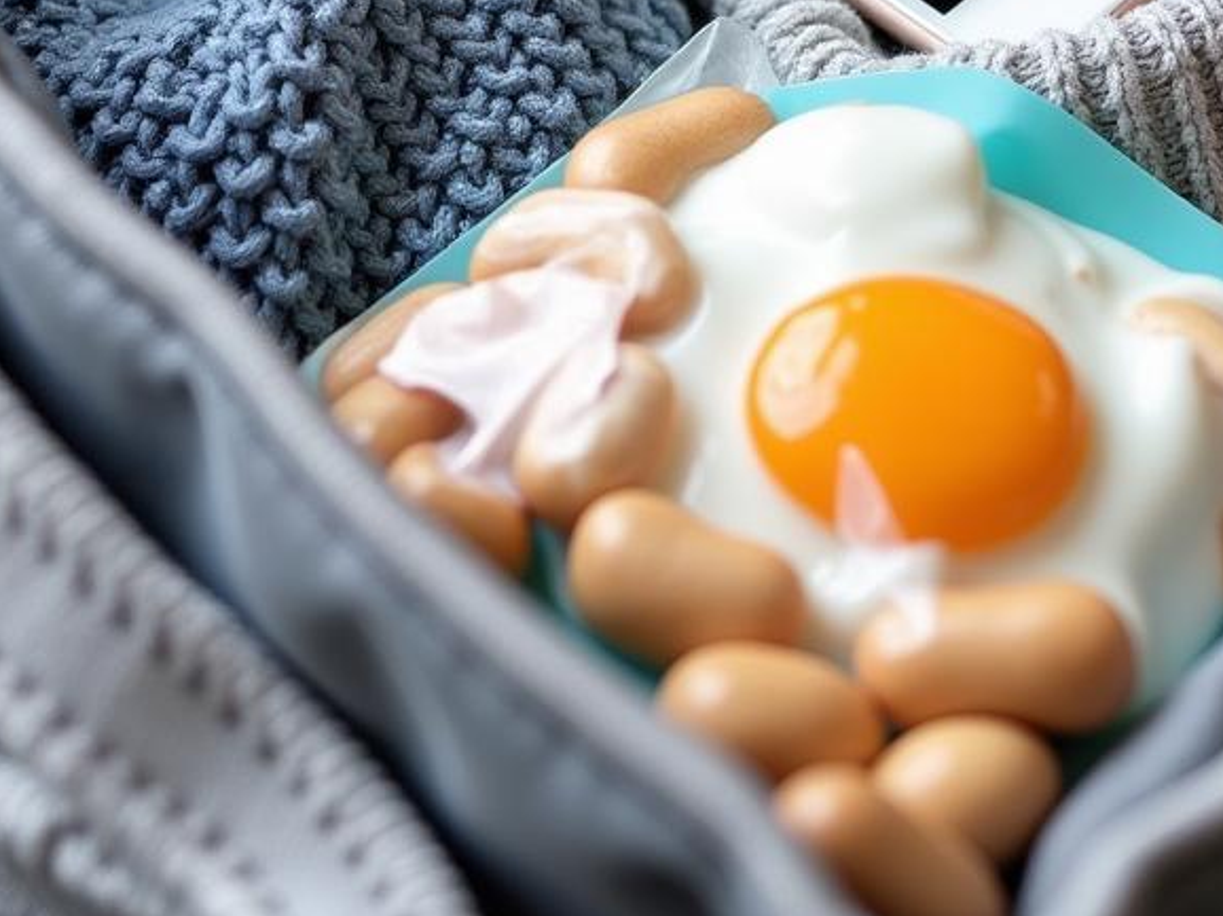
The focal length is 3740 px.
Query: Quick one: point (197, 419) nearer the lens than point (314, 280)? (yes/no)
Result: Yes
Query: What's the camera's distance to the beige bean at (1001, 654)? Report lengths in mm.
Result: Seen from the camera, the beige bean at (1001, 654) lies at a depth of 466 millimetres.
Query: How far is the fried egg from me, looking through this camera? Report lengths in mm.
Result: From the lens, the fried egg is about 483 millimetres away.
